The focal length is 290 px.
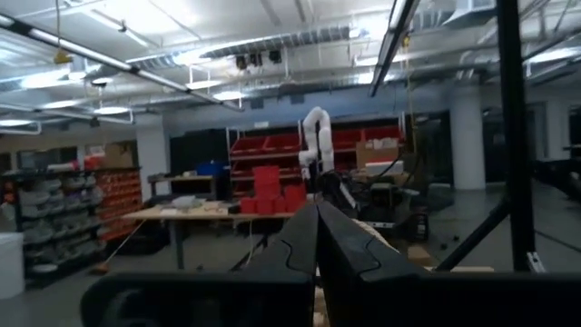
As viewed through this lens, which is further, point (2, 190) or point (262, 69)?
point (262, 69)

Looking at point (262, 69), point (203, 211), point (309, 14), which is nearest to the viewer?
point (203, 211)

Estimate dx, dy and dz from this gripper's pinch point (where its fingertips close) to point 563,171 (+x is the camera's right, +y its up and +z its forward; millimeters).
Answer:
(793, 6, 754)

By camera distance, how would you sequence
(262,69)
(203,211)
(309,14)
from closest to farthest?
(203,211) → (309,14) → (262,69)

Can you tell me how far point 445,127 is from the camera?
5.129 metres

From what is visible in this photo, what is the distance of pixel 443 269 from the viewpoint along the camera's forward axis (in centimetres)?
76.5

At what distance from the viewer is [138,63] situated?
4.191 meters

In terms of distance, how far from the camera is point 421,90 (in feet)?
16.996

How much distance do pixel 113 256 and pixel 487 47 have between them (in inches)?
246.92

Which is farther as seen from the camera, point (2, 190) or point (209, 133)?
point (209, 133)

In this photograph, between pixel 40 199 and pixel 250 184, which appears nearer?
pixel 40 199

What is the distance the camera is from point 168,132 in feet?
18.081

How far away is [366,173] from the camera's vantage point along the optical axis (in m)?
2.878

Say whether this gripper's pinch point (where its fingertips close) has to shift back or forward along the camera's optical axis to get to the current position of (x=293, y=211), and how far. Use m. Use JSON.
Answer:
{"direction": "forward", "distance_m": 2.369}

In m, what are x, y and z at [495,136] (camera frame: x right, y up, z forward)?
(3.509, 0.522, 5.048)

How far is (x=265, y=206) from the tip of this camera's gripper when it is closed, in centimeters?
237.9

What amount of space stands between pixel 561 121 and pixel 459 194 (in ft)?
6.005

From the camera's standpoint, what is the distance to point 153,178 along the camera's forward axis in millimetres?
5339

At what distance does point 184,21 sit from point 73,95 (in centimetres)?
301.6

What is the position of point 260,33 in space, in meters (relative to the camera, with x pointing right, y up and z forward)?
(-0.439, 1.844, 4.041)

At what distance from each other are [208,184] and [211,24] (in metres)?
2.609

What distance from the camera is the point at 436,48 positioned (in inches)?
170.98

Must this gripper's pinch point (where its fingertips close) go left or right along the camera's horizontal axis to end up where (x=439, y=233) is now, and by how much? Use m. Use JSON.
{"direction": "right", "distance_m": 1.895}

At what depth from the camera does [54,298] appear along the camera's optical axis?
9.860 ft

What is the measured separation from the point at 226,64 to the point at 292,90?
4.100ft

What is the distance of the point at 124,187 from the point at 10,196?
1.440 meters

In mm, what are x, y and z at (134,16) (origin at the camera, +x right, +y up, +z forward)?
(-1860, 1765, 3424)
